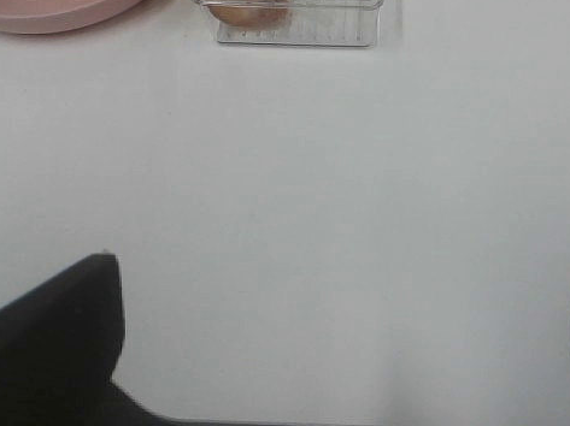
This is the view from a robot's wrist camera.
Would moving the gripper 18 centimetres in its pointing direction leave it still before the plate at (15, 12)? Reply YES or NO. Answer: YES.
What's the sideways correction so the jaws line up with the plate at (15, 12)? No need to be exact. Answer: About 25 centimetres to the left, I think.
